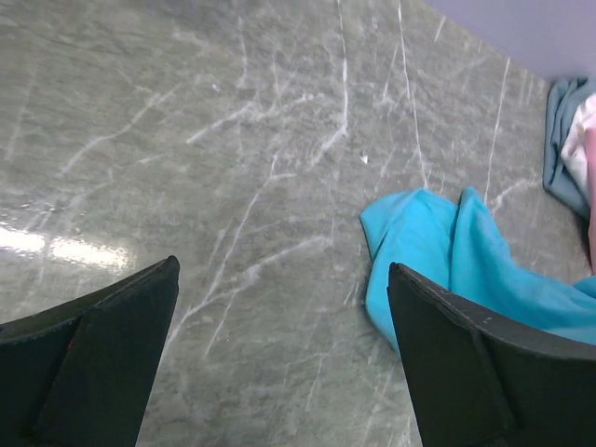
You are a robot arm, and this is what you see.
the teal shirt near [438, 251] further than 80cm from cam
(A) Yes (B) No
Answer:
B
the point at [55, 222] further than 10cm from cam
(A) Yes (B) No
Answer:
A
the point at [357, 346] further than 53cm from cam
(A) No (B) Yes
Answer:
A
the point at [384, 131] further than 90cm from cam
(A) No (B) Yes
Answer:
A
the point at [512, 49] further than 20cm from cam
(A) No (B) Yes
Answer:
B
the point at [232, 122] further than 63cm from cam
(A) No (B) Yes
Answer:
A
